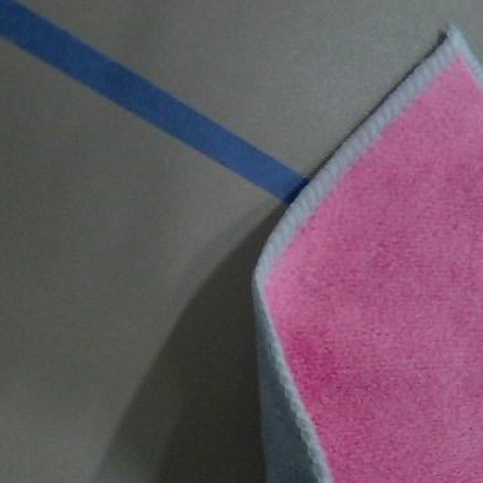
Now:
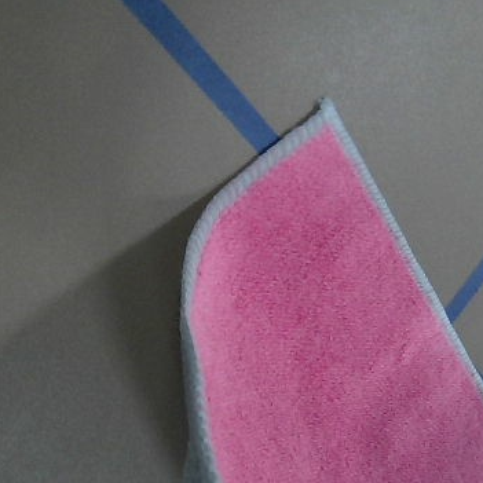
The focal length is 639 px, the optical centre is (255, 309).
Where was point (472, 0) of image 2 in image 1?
out of view
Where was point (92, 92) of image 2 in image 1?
[145, 267]
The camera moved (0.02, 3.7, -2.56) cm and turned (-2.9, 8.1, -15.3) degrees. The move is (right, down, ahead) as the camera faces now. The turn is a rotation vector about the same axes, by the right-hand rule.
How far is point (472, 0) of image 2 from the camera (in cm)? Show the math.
Same point in image 1: out of view, so can't triangulate
Depth ≈ 26.7 cm
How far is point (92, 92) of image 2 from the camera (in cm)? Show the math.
Same point in image 1: (145, 267)
Lens distortion: small
Without the rotation = (145, 267) rotated by (2.9, -8.1, 15.3) degrees = (69, 192)
Parallax in y = 192 - 92 = 100 px
Pixels from centre = 192 - 309 = -117 px
Depth = (focal length · move down - pixels from centre · move ahead) / parallax = (639 · 3.7 - (-117) · (-2.56)) / 100 = (2364.3 - 299.52) / 100 = 2064.78 / 100 = 20.6 cm
